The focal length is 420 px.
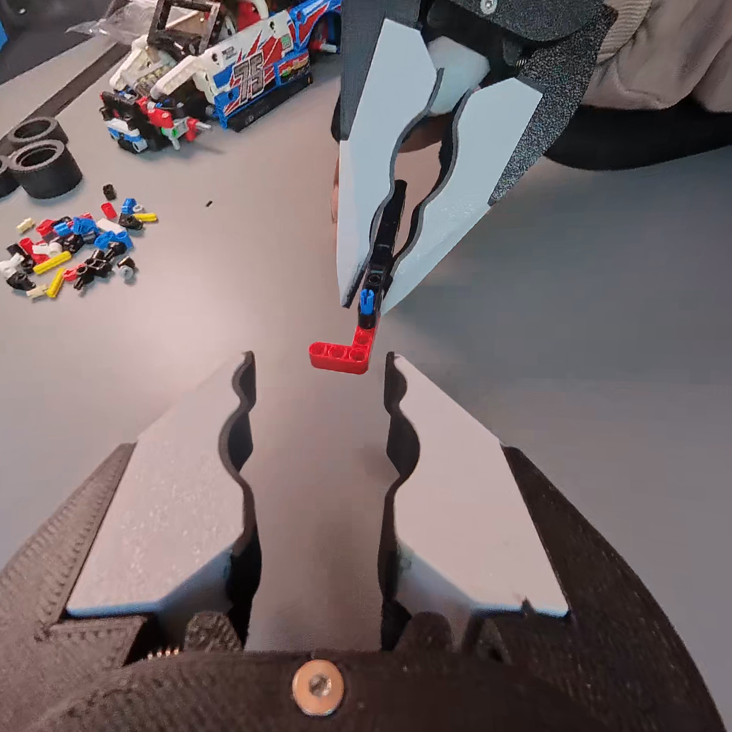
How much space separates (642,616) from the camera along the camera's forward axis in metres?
0.06

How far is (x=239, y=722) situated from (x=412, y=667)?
0.02 metres

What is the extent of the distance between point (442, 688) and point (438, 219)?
164 mm

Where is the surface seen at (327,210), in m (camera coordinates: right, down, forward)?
(-0.029, -0.099, 0.282)

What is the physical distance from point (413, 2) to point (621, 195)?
0.585ft

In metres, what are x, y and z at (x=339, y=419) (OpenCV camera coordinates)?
(-0.014, 0.025, 0.189)

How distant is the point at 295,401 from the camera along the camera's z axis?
195 mm

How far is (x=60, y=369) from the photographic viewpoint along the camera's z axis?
20.8 centimetres

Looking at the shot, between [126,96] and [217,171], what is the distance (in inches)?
4.27

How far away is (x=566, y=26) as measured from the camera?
0.544 ft

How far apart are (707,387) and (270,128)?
1.100 ft

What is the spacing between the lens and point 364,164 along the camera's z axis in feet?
0.56

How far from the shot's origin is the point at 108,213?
282mm

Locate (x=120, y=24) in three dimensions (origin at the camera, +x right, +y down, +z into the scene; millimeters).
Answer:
(-268, -363, 456)

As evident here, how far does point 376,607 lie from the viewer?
143 mm

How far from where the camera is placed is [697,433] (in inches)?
7.23

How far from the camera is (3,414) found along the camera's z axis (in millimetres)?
191

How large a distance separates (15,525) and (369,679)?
187 mm
